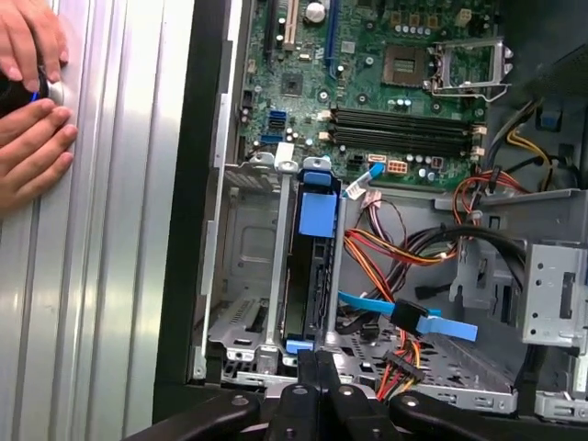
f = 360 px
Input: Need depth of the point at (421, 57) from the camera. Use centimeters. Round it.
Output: 36
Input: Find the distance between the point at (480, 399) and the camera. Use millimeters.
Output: 213
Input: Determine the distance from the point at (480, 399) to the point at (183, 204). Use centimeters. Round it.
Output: 21
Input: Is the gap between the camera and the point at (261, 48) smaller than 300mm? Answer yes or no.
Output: no
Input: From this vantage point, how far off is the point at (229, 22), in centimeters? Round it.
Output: 21
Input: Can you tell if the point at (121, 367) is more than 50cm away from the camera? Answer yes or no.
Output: no
